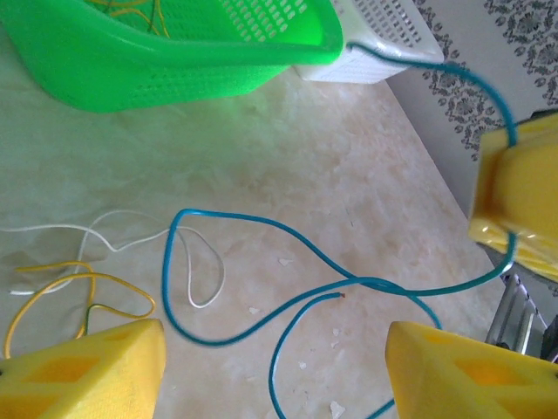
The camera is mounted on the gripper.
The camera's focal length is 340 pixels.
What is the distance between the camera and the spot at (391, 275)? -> About 368 millimetres from the camera.
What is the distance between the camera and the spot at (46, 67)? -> About 185 millimetres from the camera.
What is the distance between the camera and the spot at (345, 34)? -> About 330 millimetres from the camera.
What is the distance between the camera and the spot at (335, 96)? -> About 460 millimetres from the camera.
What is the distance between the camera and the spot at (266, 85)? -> About 368 millimetres from the camera.
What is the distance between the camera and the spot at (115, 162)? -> About 221 millimetres from the camera.
